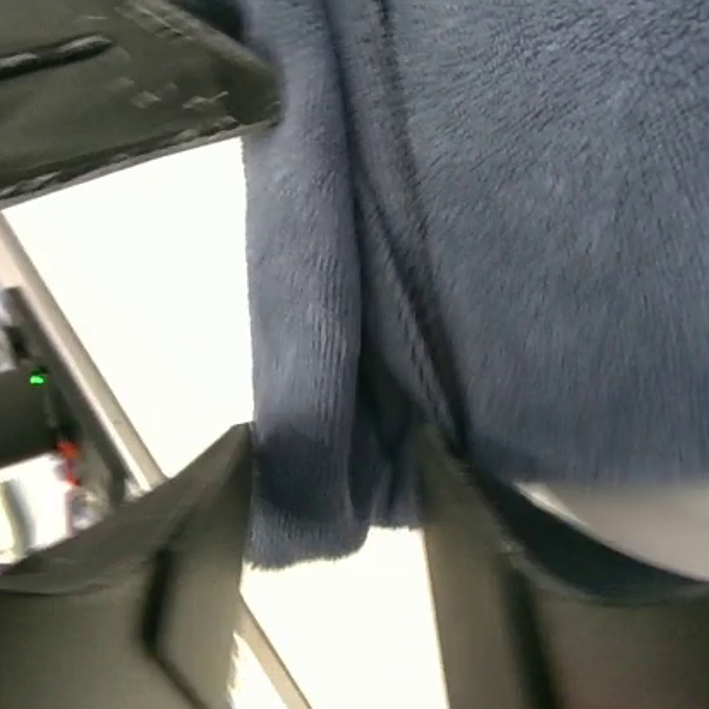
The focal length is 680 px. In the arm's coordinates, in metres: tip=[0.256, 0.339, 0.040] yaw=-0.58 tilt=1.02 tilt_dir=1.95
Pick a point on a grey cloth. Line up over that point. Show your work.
Grey cloth: pixel (560, 184)
Spot straight below the gripper: (333, 440)
Offset right in the image ≈ 0.031 m
Offset up in the image ≈ 0.056 m
Image right, in the arm's axes = (cos(yaw), sin(yaw)) = (cos(-0.58), sin(-0.58)) = (0.836, -0.548)
Image up, in the arm's axes = (-sin(yaw), cos(yaw)) = (0.548, 0.836)
Move = offset right * image right + offset up * image up = 0.031 * (0.836, -0.548) + 0.056 * (0.548, 0.836) = (0.057, 0.030) m
Goal = tip + move = (0.256, 0.339) + (0.057, 0.030) = (0.313, 0.369) m
Distance to move = sqrt(0.057^2 + 0.030^2) = 0.064 m
Lined up before the move (within 0.02 m)? 0.064 >= 0.02, so no
